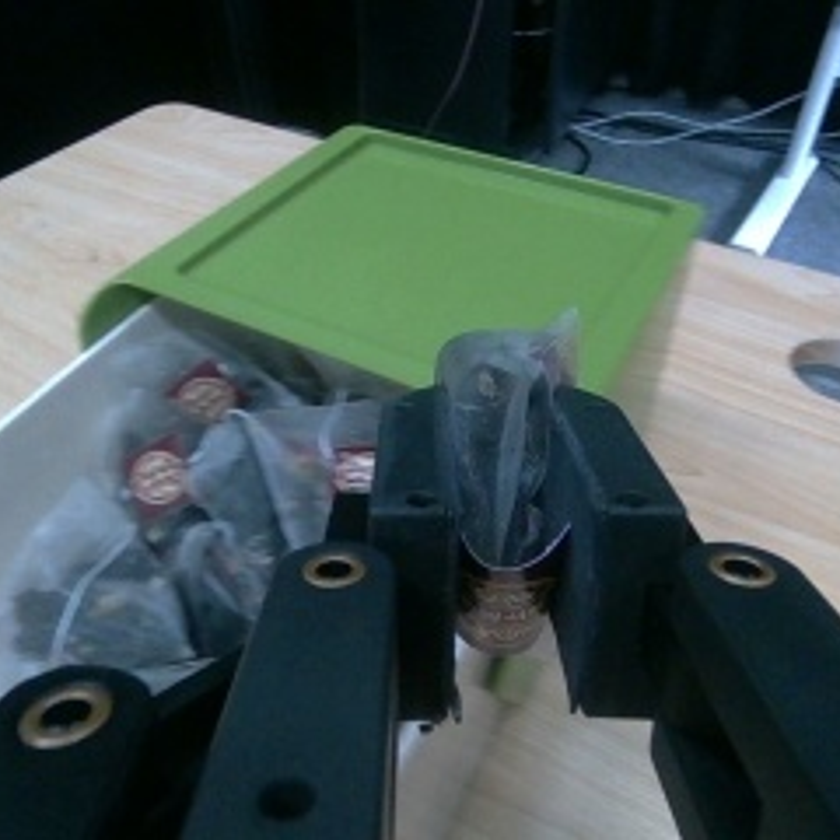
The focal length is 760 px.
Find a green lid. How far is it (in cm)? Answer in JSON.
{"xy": [407, 239], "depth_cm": 23.9}
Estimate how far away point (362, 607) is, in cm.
6.7
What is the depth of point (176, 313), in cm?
23.1
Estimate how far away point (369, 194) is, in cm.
26.1
